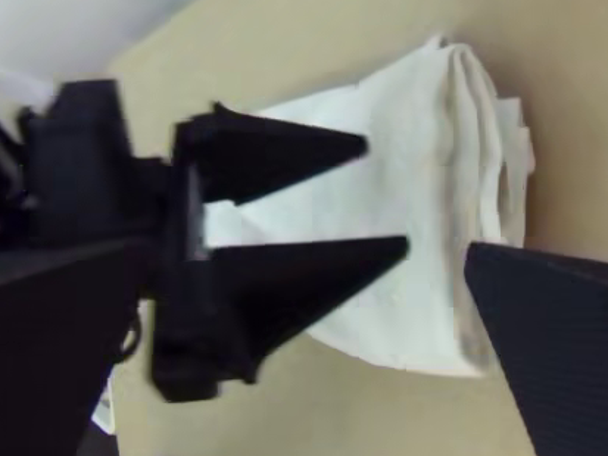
measured distance point (x=47, y=440) to the shirt at (x=414, y=158) ... 24.4 centimetres.
front-most of point (x=289, y=422), the shirt at (x=414, y=158) ... The shirt at (x=414, y=158).
point (x=552, y=397) z distance from camera ... 7.7 centimetres.
range to point (x=427, y=106) ... 26.8 centimetres.
measured distance point (x=552, y=397) to point (x=114, y=127) ... 17.4 centimetres.
